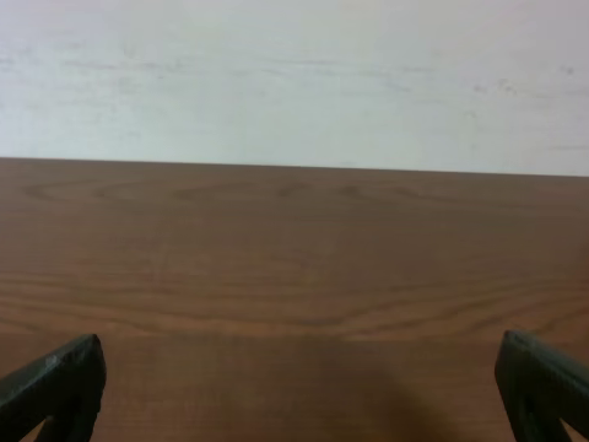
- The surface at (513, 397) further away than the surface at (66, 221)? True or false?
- false
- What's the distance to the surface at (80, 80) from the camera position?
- Seen from the camera, the surface at (80, 80) lies at a depth of 546 millimetres.
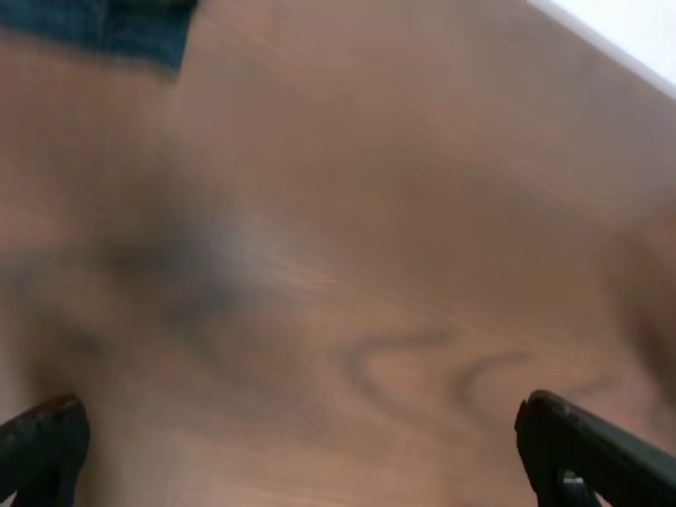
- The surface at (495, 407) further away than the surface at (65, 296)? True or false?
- true
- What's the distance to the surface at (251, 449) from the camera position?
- Seen from the camera, the surface at (251, 449) lies at a depth of 253 millimetres.
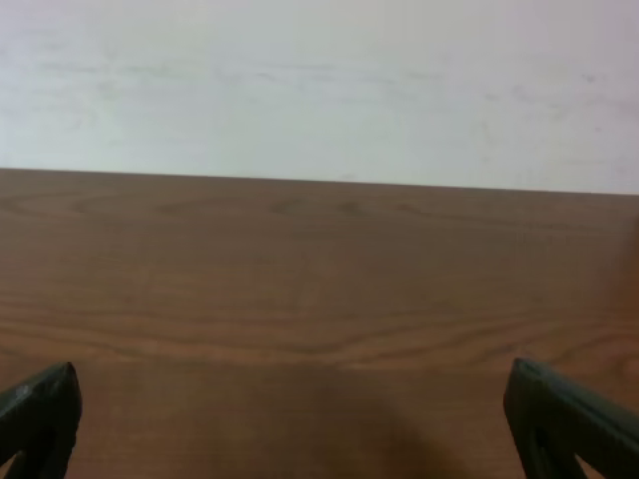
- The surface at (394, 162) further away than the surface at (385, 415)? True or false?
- true
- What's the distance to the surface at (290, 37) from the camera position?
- Seen from the camera, the surface at (290, 37) lies at a depth of 512 millimetres.
